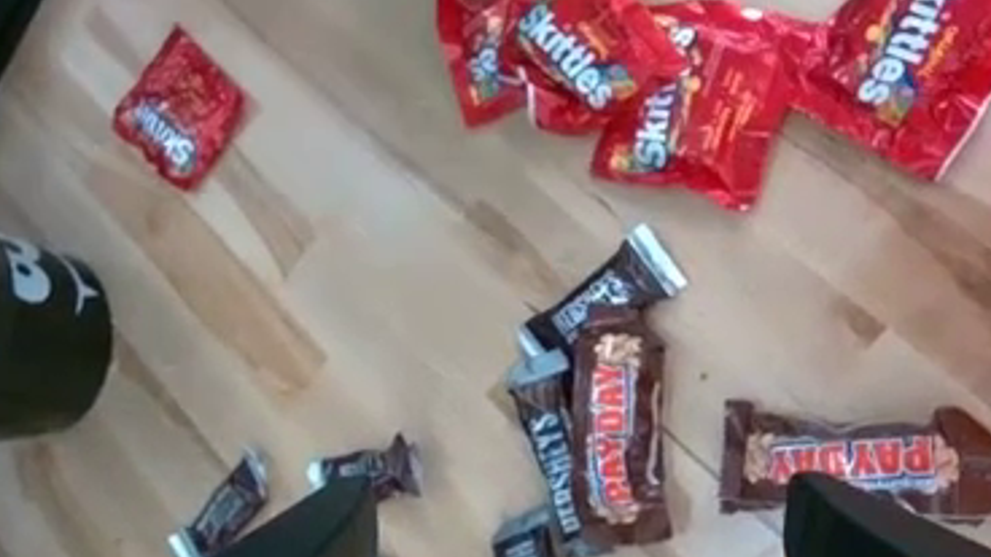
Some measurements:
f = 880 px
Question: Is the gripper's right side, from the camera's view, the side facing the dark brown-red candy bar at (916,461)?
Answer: Yes.

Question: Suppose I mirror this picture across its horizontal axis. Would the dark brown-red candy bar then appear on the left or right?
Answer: Right.

